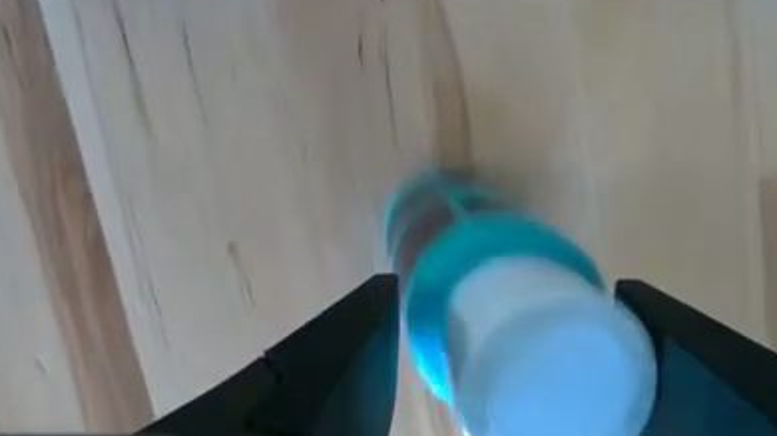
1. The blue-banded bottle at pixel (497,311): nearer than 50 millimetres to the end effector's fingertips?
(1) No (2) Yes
2
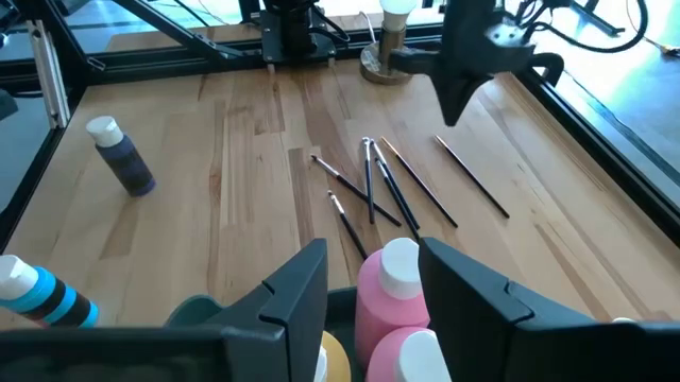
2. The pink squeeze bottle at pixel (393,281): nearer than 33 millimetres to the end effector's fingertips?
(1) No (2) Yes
1
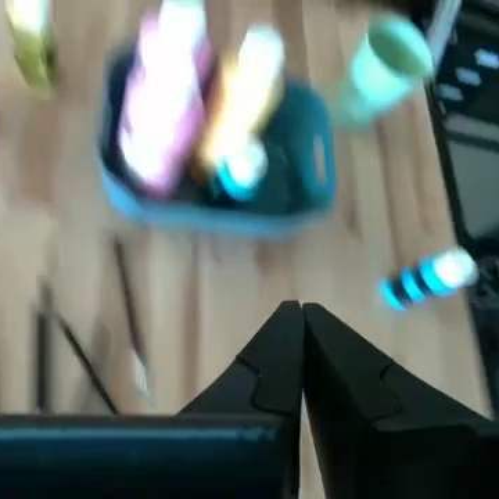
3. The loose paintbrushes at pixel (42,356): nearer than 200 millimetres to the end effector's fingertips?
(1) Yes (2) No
2
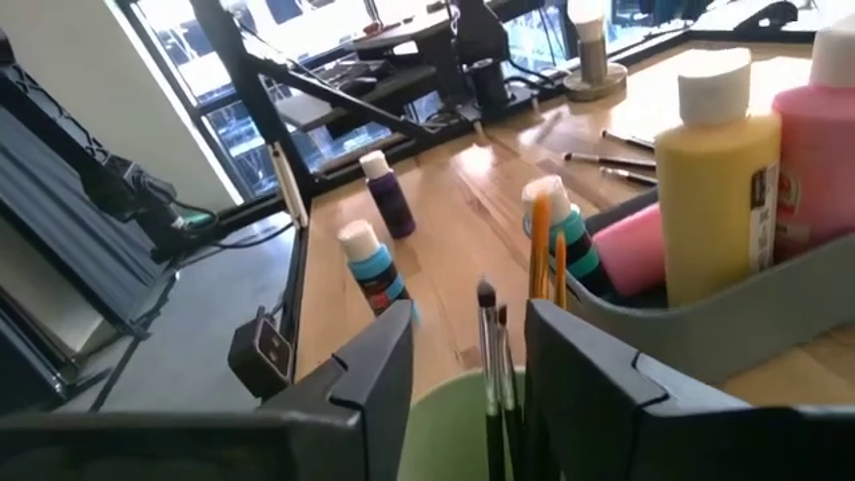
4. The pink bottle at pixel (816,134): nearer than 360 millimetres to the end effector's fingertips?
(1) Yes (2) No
1
